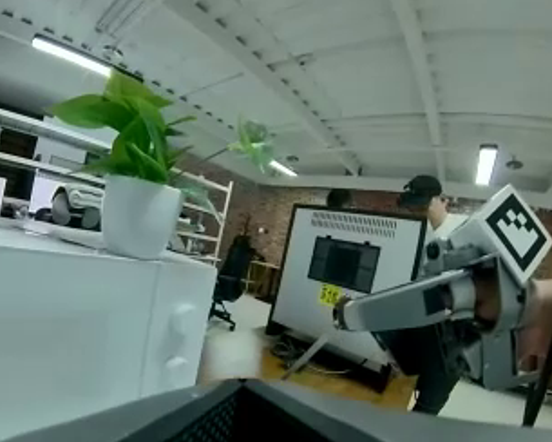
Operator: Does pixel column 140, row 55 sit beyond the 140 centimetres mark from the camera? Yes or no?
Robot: Yes.
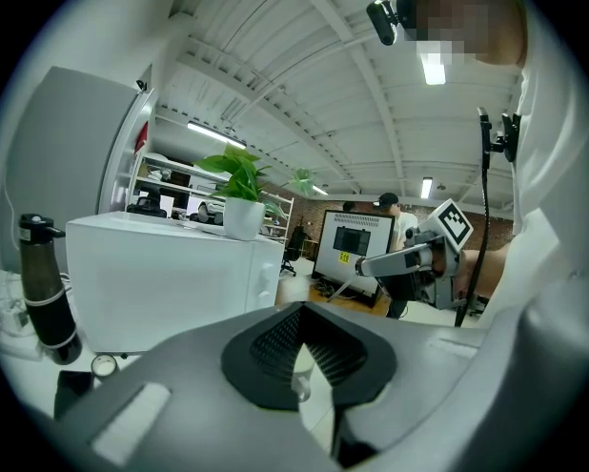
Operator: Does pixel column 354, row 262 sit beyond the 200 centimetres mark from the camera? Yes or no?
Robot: No.
